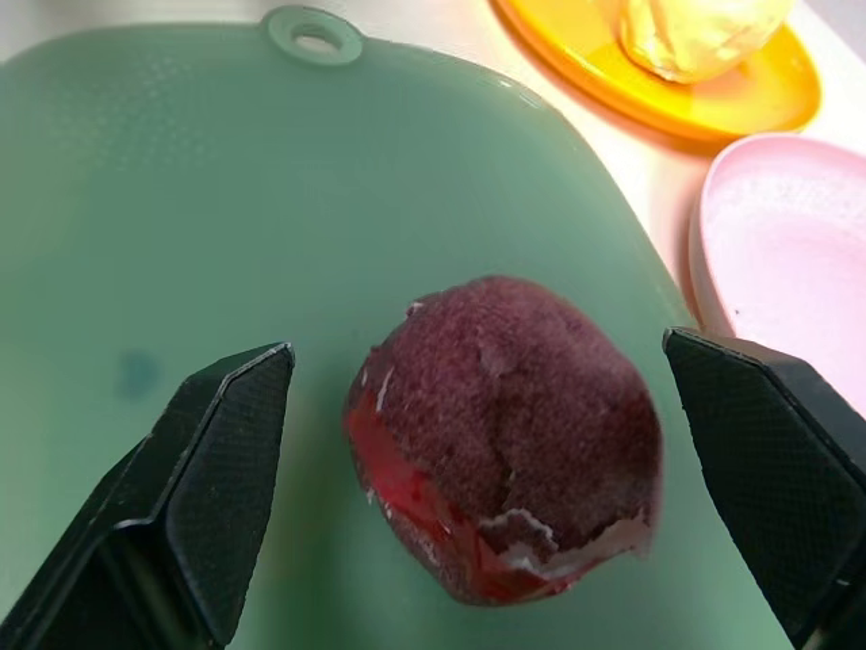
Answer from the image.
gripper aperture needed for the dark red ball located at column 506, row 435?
2.2 in wide.
